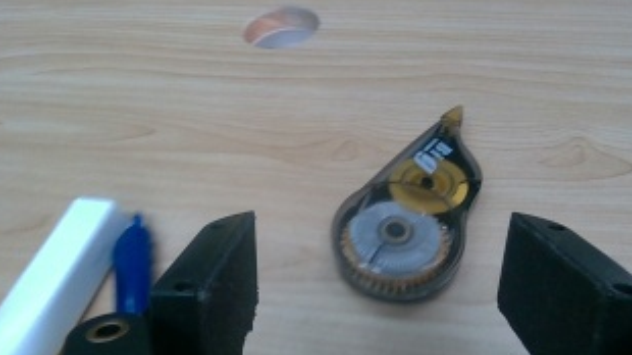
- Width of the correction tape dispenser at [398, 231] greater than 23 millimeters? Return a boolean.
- True
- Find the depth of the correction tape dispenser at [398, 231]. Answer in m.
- 0.162 meters
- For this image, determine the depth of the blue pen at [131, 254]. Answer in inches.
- 6.8 inches
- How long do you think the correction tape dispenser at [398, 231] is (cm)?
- 7.0 centimeters
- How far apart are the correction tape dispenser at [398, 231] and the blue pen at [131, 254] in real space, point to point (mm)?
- 104 millimeters
